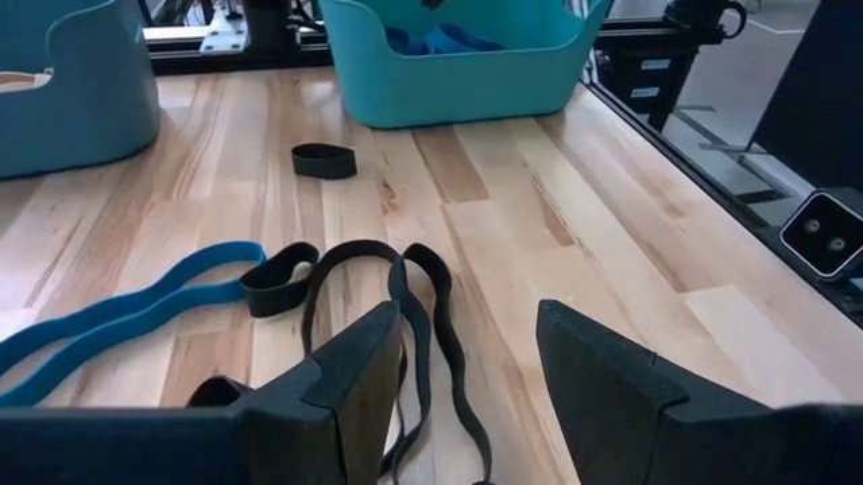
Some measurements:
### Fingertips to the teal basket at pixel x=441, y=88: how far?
Approximately 33.1 centimetres.

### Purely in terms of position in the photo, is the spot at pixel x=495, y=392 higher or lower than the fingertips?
Lower.

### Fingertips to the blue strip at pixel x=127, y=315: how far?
Approximately 23.8 centimetres.

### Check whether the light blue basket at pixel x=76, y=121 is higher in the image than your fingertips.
Yes.

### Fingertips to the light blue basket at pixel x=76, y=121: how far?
Approximately 38.6 centimetres.

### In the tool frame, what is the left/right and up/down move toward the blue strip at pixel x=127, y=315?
19.0 centimetres to the left; 6.9 centimetres down.

